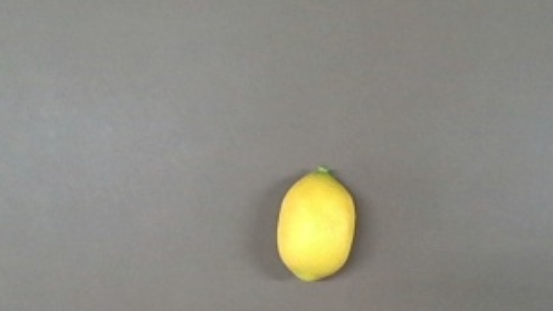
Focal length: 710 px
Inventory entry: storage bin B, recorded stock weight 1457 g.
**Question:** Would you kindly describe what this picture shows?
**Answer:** A single yellow lemon with a greenish tip lies on a plain grey surface.

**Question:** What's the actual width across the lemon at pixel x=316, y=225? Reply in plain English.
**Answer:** About 64 mm.

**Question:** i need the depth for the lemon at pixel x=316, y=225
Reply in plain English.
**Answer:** The lemon at pixel x=316, y=225 sits about 558 mm away.

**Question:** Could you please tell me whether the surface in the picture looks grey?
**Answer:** Yes, the surface looks grey.

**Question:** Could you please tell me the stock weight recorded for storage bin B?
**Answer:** The recorded stock weight for storage bin B is 1457 g.

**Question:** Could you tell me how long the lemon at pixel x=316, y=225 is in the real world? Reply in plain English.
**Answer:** 91 mm end to end.

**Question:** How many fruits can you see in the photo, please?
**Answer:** Just one.

